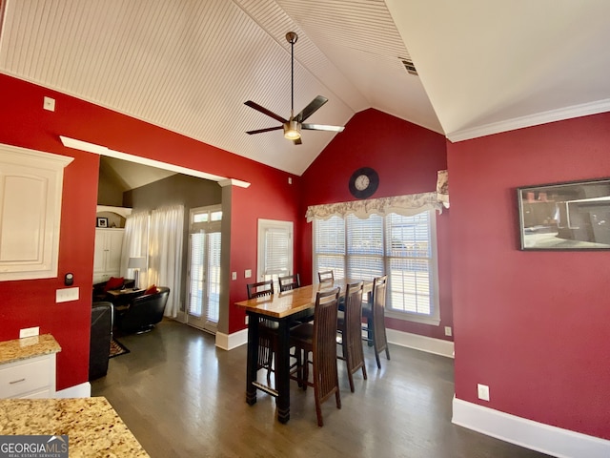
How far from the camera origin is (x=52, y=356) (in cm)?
203

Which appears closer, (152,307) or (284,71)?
(284,71)

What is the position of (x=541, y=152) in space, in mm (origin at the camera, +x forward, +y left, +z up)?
(1979, -1837, 595)

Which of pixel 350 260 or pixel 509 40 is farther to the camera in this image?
pixel 350 260

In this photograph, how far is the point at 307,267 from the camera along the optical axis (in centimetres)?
520

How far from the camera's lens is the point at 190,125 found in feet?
11.3

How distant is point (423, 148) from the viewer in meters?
3.93

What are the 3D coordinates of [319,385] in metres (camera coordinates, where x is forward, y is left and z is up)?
(2.30, -0.13, -1.41)

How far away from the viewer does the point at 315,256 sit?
5074 mm

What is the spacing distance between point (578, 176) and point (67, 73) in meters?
4.42

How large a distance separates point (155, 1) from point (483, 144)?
3.18 metres

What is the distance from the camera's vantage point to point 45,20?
2131 mm

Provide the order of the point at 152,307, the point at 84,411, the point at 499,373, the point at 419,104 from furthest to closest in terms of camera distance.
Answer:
the point at 152,307 > the point at 419,104 > the point at 499,373 > the point at 84,411

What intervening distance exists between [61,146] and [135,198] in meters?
4.81

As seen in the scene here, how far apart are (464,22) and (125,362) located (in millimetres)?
4661

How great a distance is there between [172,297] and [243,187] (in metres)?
2.91

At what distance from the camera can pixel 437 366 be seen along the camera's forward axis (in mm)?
3268

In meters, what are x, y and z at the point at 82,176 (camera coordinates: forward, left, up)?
(2.58, 2.25, 0.52)

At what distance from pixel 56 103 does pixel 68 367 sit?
101 inches

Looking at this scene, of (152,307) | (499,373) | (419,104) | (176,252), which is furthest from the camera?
(176,252)

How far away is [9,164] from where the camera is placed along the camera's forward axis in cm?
213

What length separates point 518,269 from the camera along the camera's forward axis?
6.68ft
